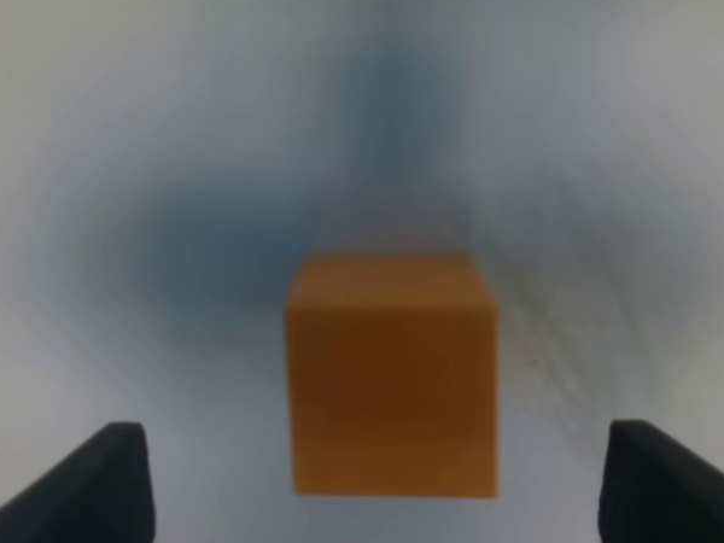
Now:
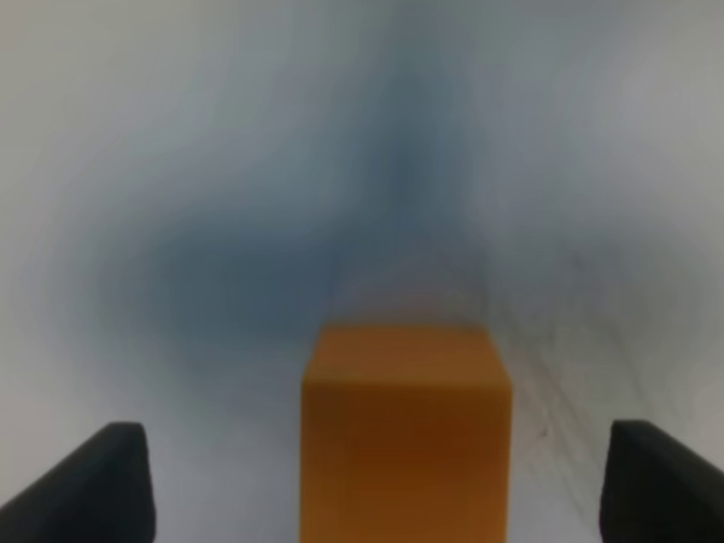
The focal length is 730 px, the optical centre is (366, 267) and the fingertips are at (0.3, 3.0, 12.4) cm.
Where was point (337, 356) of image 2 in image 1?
[319, 284]
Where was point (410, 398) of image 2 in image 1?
[394, 323]
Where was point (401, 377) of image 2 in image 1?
[384, 302]
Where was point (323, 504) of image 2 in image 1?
[311, 436]
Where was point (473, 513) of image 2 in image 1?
[462, 442]
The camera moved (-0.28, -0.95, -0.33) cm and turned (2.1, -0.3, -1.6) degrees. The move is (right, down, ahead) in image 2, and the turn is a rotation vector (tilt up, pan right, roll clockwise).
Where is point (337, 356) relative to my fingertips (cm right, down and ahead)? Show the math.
In image 1: (319, 284)
Lens distortion: small
Corrected for the turn = (319, 284) rotated by (-2.1, 0.3, 1.6) degrees = (322, 310)
Shift in y = 310 - 356 = -46 px
Pixels from centre = 310 - 267 = 43 px
Depth = (focal length × move down - pixels from centre × move ahead) / shift = (730 × (-0.95) - 43 × (-0.33)) / (-46) = (-693.5 - (-14.19)) / (-46) = -679.31 / (-46) = 14.8 cm
Right of the camera = (x - centre x) × depth / focal length = (337 - 366) × 14.8 / 730 = -0.6 cm
Down from the camera = (y - centre y) × depth / focal length = (356 - 267) × 14.8 / 730 = 1.8 cm
Offset = (right, down, depth) - fingertips = (-0.6, 1.8, 14.8) - (0.3, 3.0, 12.4) = (-0.9, -1.2, 2.4) cm
Between the fingers? no
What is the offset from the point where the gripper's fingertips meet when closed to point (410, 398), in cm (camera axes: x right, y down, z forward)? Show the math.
In image 1: (394, 323)
Lens distortion: small
Corrected for the turn = (394, 323) rotated by (-2.1, 0.3, 1.6) degrees = (396, 351)
Shift in y = 351 - 398 = -47 px
Pixels from centre = 351 - 267 = 84 px
Depth = (focal length × move down - pixels from centre × move ahead) / shift = (730 × (-0.95) - 84 × (-0.33)) / (-47) = (-693.5 - (-27.72)) / (-47) = -665.78 / (-47) = 14.2 cm
Right of the camera = (x - centre x) × depth / focal length = (410 - 366) × 14.2 / 730 = 0.9 cm
Down from the camera = (y - centre y) × depth / focal length = (398 - 267) × 14.2 / 730 = 2.5 cm
Offset = (right, down, depth) - fingertips = (0.9, 2.5, 14.2) - (0.3, 3.0, 12.4) = (0.6, -0.5, 1.8) cm
Between the fingers? no
